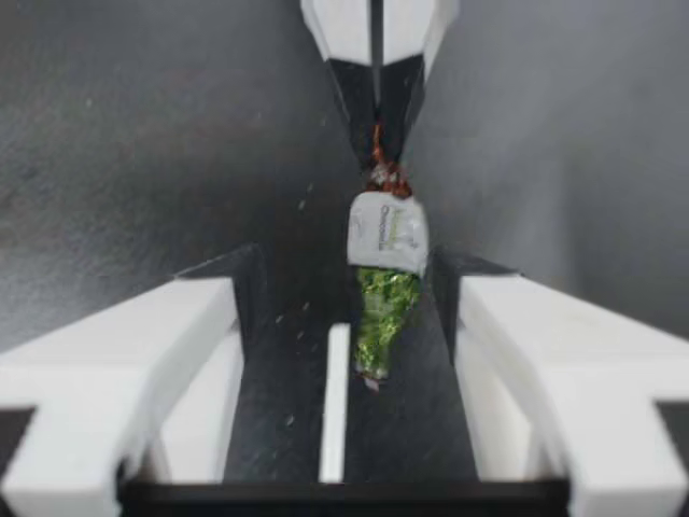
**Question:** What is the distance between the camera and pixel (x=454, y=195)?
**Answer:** 40.5 cm

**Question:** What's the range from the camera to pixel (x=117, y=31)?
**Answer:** 45.5 cm

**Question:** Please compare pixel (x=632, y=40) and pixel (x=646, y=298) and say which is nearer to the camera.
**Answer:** pixel (x=646, y=298)

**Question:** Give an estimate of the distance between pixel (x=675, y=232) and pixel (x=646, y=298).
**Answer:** 5.2 cm

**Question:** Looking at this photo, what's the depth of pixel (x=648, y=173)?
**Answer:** 42.1 cm

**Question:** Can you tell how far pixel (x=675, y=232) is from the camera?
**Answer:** 40.2 cm

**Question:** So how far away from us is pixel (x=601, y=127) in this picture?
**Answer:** 43.7 cm

